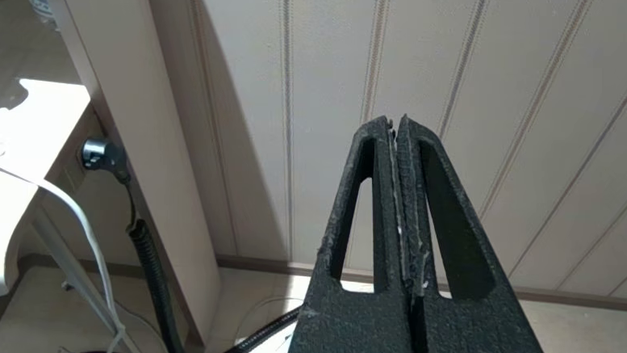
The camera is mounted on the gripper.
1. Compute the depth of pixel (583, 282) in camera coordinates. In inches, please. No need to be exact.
About 43 in.
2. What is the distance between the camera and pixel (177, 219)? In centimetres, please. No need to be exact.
96 cm from the camera.
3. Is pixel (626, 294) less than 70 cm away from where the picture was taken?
No
